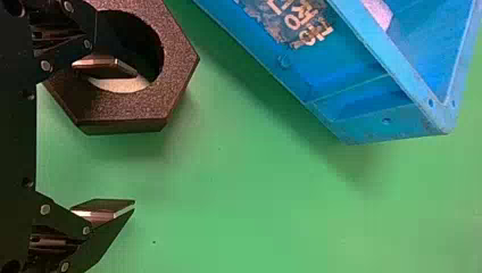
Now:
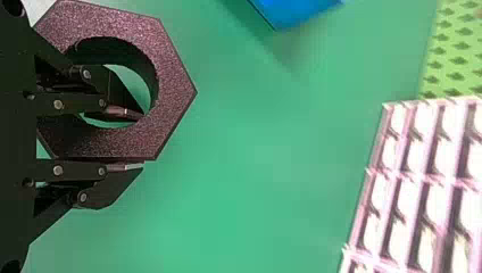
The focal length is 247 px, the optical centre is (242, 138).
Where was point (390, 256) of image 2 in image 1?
out of view
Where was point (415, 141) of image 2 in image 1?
out of view
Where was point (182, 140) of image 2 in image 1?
out of view
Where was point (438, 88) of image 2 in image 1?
out of view
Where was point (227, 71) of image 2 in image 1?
[282, 200]
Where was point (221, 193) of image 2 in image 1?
out of view
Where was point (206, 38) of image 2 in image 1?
[258, 162]
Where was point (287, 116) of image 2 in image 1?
[356, 250]
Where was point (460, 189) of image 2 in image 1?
out of view
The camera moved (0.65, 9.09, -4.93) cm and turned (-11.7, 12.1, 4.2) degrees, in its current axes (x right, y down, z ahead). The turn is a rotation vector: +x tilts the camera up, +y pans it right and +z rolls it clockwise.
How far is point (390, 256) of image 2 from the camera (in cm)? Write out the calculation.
In image 1: out of view, so can't triangulate
Estimated depth ≈ 40.9 cm
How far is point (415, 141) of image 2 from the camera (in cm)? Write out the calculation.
In image 1: out of view, so can't triangulate
Estimated depth ≈ 46.5 cm
